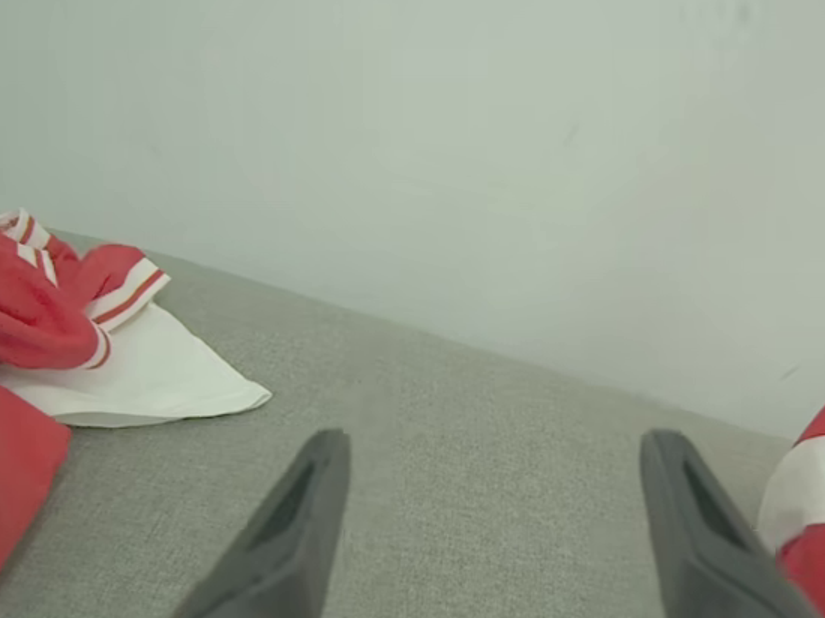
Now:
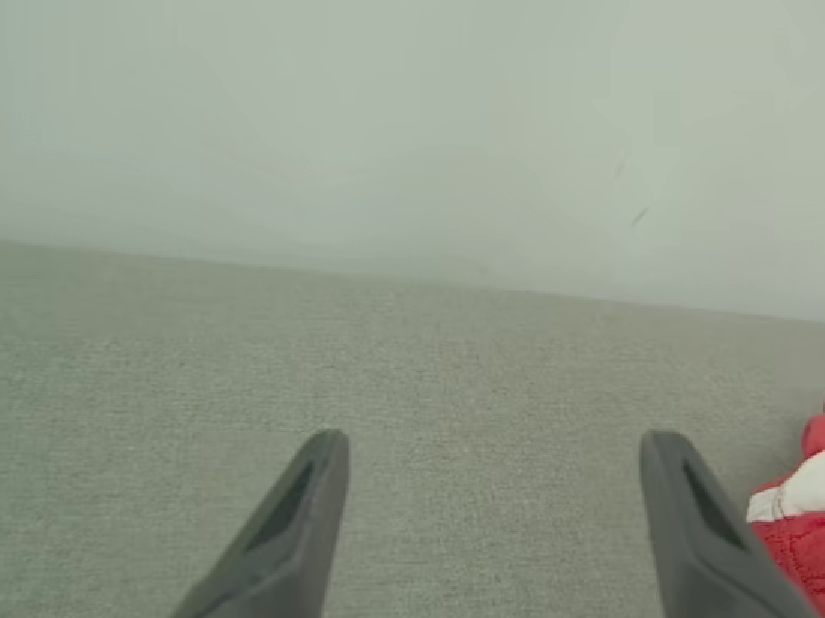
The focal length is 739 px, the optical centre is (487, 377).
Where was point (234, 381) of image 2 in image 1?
[470, 425]
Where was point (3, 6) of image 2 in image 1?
[323, 115]
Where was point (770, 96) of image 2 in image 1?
out of view
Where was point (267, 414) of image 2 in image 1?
[495, 456]
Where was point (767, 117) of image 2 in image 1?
out of view
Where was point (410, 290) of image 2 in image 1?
[604, 388]
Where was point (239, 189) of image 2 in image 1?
[461, 285]
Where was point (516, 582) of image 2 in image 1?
out of view
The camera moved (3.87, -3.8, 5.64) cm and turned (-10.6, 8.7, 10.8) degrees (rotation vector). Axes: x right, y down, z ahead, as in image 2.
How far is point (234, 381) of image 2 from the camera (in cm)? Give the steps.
Same point in image 1: (470, 425)
Lens distortion: small
Corrected for the turn = (470, 425) rotated by (10.6, -8.7, -10.8) degrees = (353, 301)
Shift in x = 353 − 234 = 119 px
Pixels from centre = 353 − 487 = -134 px
Depth = (focal length × move right − pixels from centre × move ahead) ÷ shift = (739 × 3.87 − (-134) × 5.64) ÷ 119 = (2859.93 − (-755.76)) ÷ 119 = 3615.69 ÷ 119 = 30.4 cm
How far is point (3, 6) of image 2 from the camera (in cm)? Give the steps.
Same point in image 1: (323, 115)
Lens distortion: too large to triangulate
Depth by eye ≈ 41.2 cm
